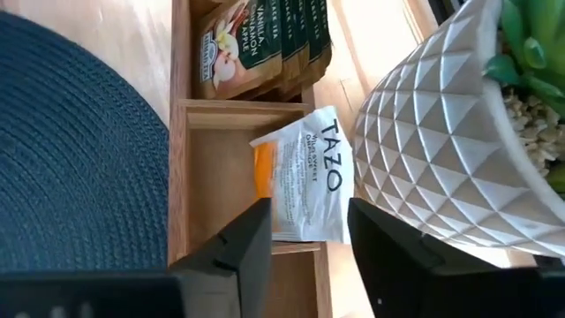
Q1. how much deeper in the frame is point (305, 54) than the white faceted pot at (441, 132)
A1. 2.6 centimetres

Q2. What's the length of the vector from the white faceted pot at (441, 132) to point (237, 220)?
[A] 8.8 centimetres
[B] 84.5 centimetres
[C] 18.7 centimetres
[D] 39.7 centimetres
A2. [A] 8.8 centimetres

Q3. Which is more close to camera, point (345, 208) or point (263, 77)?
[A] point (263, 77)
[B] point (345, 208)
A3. [B] point (345, 208)

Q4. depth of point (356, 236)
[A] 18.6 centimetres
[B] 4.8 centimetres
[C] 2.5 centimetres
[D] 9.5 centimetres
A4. [D] 9.5 centimetres

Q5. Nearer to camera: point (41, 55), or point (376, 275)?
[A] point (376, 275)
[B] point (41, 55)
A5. [A] point (376, 275)

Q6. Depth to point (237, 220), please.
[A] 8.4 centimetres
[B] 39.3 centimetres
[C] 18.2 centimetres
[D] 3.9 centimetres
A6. [A] 8.4 centimetres

